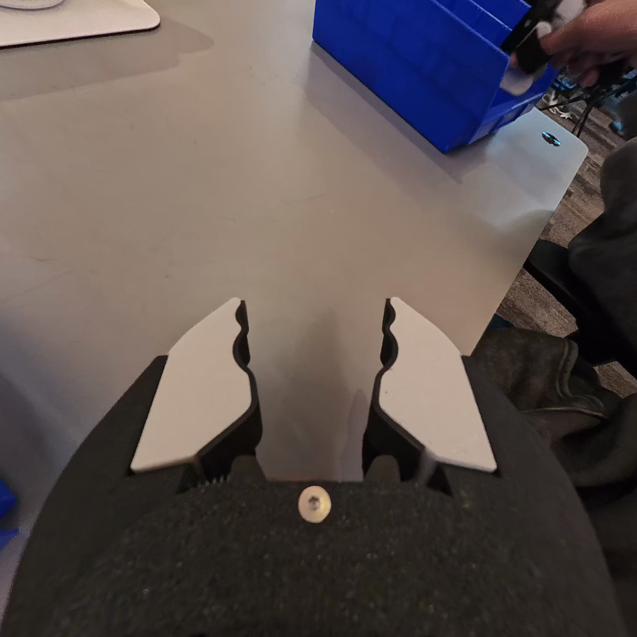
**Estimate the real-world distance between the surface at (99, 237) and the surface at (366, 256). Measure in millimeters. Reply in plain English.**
The surface at (99, 237) and the surface at (366, 256) sit about 207 millimetres from each other.

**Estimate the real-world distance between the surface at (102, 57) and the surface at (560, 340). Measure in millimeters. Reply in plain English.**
The surface at (102, 57) and the surface at (560, 340) sit about 593 millimetres from each other.

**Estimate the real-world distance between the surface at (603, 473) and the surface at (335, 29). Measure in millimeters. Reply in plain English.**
The surface at (603, 473) and the surface at (335, 29) sit about 558 millimetres from each other.

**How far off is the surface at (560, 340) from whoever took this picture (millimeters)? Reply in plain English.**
Seen from the camera, the surface at (560, 340) lies at a depth of 330 millimetres.

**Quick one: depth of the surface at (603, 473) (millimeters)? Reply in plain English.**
From the lens, the surface at (603, 473) is about 207 millimetres away.

